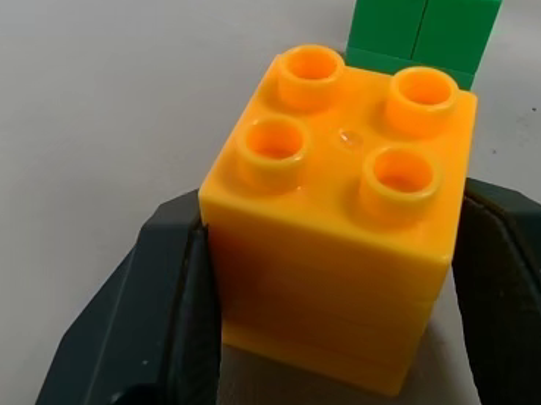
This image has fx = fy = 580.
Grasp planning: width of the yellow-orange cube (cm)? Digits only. 3.2
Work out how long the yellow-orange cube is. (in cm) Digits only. 4.8
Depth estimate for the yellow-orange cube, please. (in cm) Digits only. 7.5
